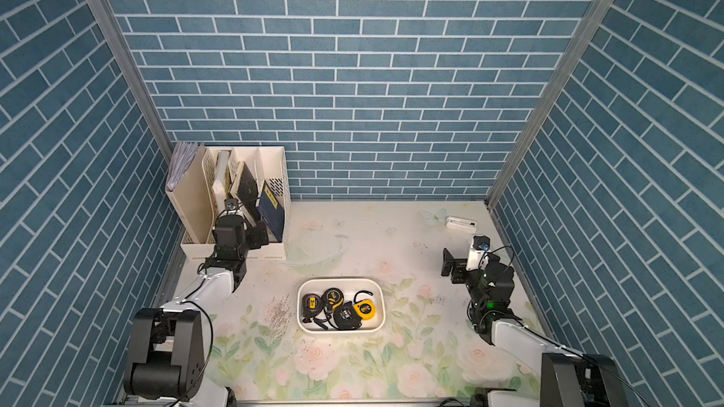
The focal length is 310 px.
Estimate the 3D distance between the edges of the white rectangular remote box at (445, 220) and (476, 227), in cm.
11.5
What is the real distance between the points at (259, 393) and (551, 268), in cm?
91.1
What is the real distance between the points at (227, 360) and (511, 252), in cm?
103.4
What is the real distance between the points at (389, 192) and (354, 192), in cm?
14.0
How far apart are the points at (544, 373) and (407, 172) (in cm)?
82.6
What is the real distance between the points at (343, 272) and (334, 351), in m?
0.257
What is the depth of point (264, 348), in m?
0.873
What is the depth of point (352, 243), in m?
1.102
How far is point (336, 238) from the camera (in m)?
1.121
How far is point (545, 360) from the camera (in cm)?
46.3
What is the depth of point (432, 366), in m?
0.844
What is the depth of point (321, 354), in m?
0.863
